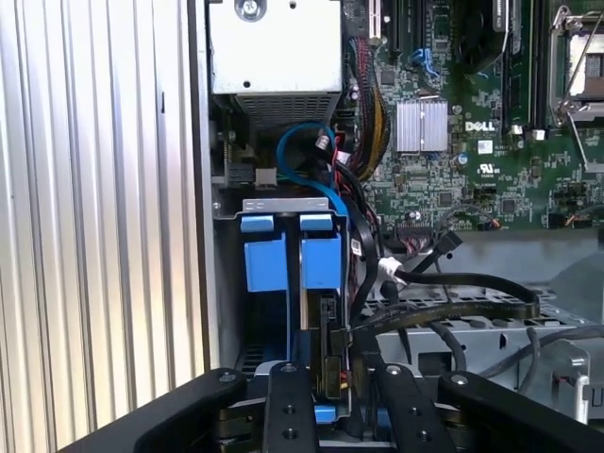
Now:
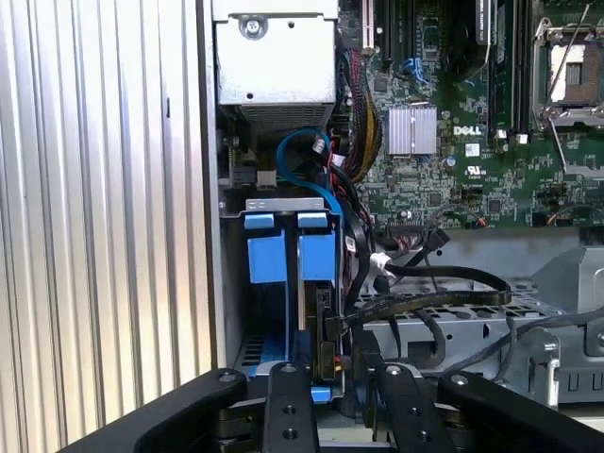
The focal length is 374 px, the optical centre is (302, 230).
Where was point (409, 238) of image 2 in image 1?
[417, 240]
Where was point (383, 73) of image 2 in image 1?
[390, 65]
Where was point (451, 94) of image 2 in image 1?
[463, 88]
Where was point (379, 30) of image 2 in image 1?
[387, 19]
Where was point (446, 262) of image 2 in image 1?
[461, 268]
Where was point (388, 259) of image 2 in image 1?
[398, 264]
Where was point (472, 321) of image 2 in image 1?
[487, 330]
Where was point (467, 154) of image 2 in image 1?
[480, 151]
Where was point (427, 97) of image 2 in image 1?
[437, 91]
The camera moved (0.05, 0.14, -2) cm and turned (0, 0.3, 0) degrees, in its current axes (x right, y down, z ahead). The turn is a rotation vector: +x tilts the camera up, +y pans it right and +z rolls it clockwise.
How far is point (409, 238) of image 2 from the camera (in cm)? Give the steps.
In image 1: (417, 240)
Lens distortion: small
With the camera's turn undone = (417, 240) rotated by (0, -0.3, 0) degrees = (415, 240)
Shift in x = 415 - 409 = 6 px, too small to triangulate
Estimated depth: about 34.8 cm
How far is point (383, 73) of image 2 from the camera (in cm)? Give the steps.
In image 1: (390, 65)
Lens distortion: small
With the camera's turn undone = (390, 65) rotated by (0, -0.3, 0) degrees = (388, 65)
Shift in y = 65 - 73 = -8 px, too small to triangulate
Estimated depth: about 33.8 cm
